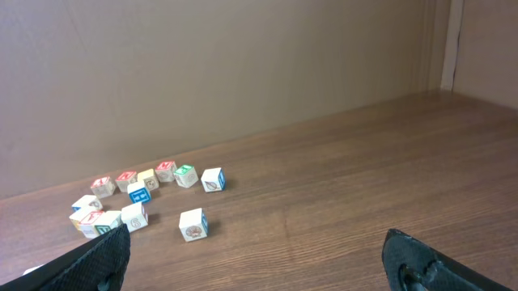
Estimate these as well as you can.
> Does the width of the pale cream cube located at x=193, y=225 exceed 91 mm? Format: JSON
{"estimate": false}
> between the pale cream cube located at x=193, y=225 and the blue-faced cube located at x=139, y=193 which is further from camera
Format: JSON
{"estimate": "blue-faced cube"}
